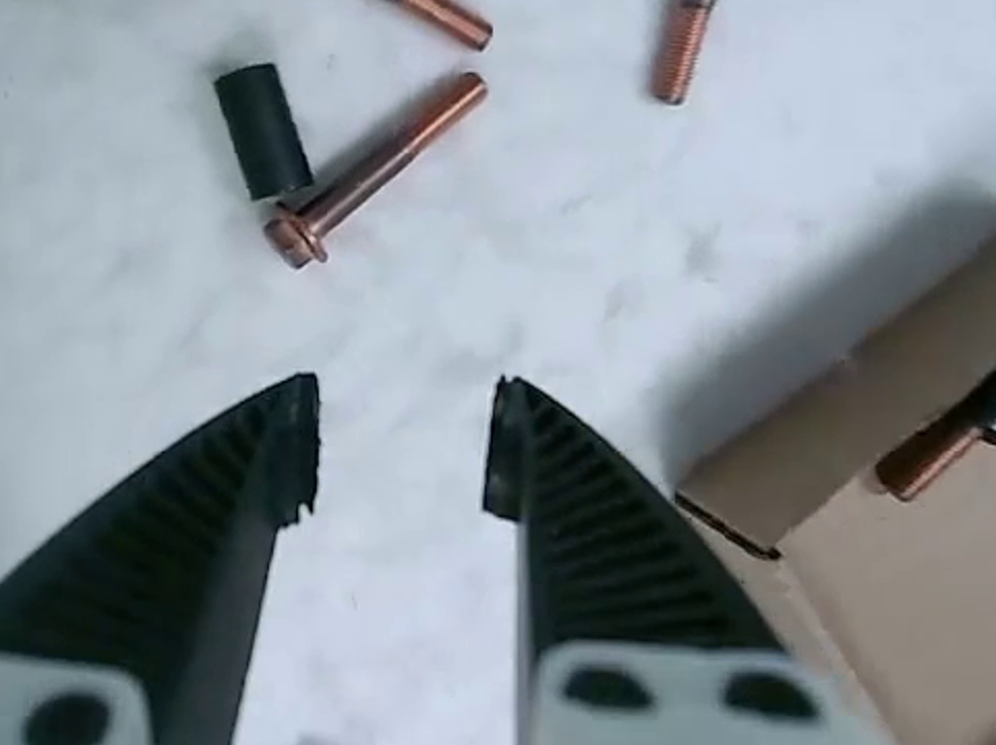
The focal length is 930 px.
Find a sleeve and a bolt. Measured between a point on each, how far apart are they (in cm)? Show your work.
Sleeve: pixel (261, 129), depth: about 24.0 cm
Bolt: pixel (377, 166), depth: about 24.8 cm
Difference in the image plane: about 3.1 cm
Depth difference = 24.8 - 24.0 = 0.8 cm
Straight-line distance = sqrt(difference in the image plane^2 + depth difference^2) = sqrt(3.1^2 + 0.8^2) = 3.2 cm
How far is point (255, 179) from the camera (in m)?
0.243
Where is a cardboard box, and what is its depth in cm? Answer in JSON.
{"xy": [827, 450], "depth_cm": 24.2}
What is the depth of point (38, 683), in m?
0.075
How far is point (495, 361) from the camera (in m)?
0.265
